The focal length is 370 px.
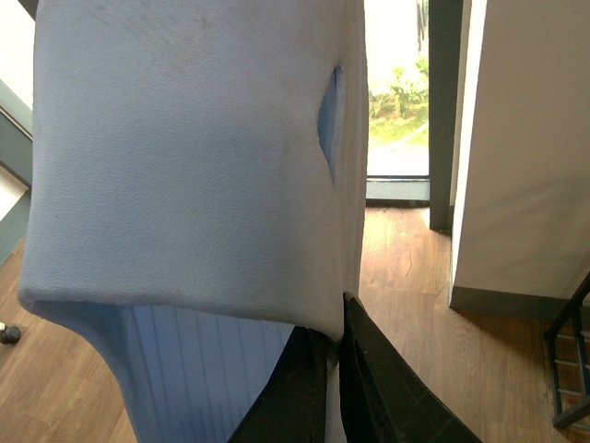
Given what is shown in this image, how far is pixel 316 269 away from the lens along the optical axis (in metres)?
0.073

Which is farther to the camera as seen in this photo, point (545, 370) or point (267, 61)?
point (545, 370)

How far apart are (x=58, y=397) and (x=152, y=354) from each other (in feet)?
3.822

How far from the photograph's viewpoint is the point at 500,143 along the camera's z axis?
1.720 feet

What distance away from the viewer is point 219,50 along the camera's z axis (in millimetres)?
68

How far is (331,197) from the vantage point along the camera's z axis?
0.078 m

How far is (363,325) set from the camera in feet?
0.252

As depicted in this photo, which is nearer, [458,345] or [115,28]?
[115,28]

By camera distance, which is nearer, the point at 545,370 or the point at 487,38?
the point at 487,38

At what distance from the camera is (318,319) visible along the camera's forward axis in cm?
7.5

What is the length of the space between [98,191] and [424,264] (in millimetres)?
976

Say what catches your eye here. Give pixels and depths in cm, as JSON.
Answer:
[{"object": "pale slide", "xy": [185, 157], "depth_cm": 6.5}]

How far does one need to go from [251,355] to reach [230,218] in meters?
0.078

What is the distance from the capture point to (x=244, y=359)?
12.8 cm

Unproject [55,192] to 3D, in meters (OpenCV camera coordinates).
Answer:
(-0.044, -0.006, 0.067)

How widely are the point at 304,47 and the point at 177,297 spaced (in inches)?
2.18

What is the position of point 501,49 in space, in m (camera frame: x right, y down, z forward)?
(0.247, -0.212, 0.436)

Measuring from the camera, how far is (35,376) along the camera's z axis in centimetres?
109.8
